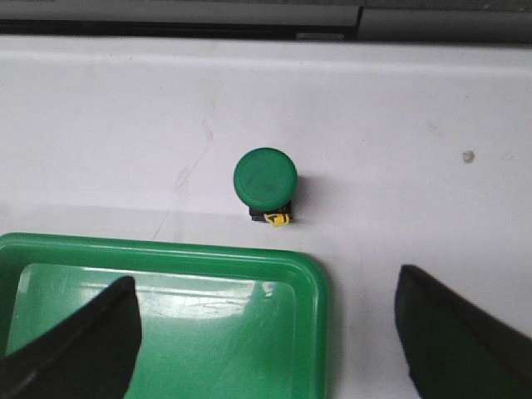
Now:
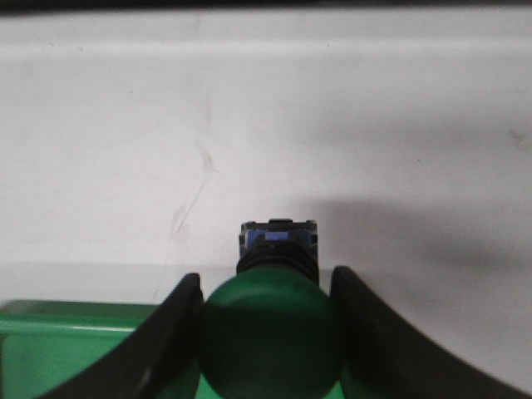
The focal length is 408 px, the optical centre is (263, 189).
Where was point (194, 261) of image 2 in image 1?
[190, 209]
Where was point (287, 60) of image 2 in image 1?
[272, 71]
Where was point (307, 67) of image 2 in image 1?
[285, 77]
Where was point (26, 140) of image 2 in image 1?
[79, 117]
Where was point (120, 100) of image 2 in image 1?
[152, 92]
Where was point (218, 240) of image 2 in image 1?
[211, 194]
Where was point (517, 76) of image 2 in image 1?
[430, 88]
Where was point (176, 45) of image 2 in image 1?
[197, 59]
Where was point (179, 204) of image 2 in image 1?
[184, 166]
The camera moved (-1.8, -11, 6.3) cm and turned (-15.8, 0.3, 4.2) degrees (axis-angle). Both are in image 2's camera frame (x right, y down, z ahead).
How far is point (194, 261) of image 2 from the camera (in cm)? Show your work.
Same point in image 1: (190, 209)
Lens distortion: small
With the camera's turn undone = (190, 209) rotated by (15.8, -0.3, -4.2) degrees = (184, 101)
Disparity in y = 101 − 261 = -160 px
Pixels from centre = 101 − 189 = -88 px
Depth = (focal length × move down − pixels from centre × move ahead) / disparity = (408 × (-11) − (-88) × 6.3) / (-160) = (-4488 − (-554.4)) / (-160) = -3933.6 / (-160) = 24.6 cm
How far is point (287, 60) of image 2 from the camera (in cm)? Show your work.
Same point in image 1: (272, 71)
Lens distortion: small
With the camera's turn undone = (272, 71) rotated by (15.8, -0.3, -4.2) degrees = (257, -65)
Disparity in y = -65 − 60 = -125 px
Pixels from centre = -65 − 189 = -254 px
Depth = (focal length × move down − pixels from centre × move ahead) / disparity = (408 × (-11) − (-254) × 6.3) / (-125) = (-4488 − (-1600.2)) / (-125) = -2887.8 / (-125) = 23.1 cm
